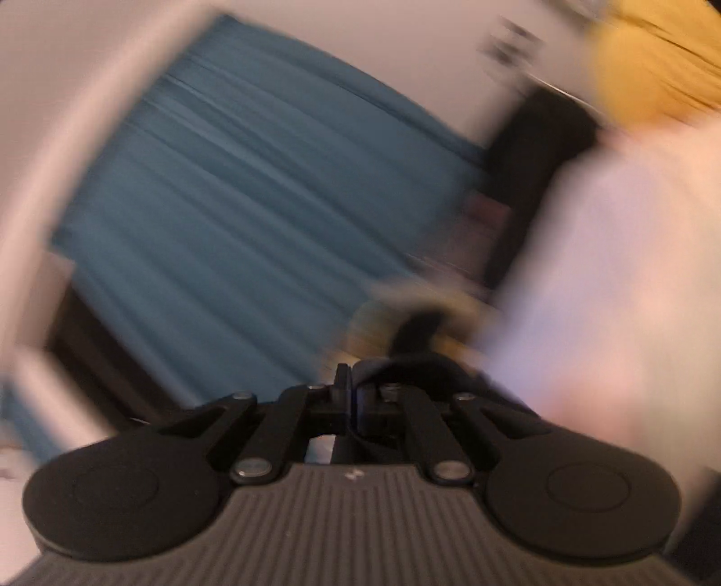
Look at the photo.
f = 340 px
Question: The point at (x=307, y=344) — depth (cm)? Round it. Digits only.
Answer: 143

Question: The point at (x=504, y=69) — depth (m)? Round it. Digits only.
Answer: 0.93

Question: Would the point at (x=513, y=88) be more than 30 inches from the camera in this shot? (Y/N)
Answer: Y

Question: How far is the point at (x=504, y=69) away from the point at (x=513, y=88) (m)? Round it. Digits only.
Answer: 0.08

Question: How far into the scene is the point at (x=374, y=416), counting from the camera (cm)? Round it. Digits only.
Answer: 9

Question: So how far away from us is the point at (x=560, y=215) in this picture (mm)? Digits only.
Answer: 435

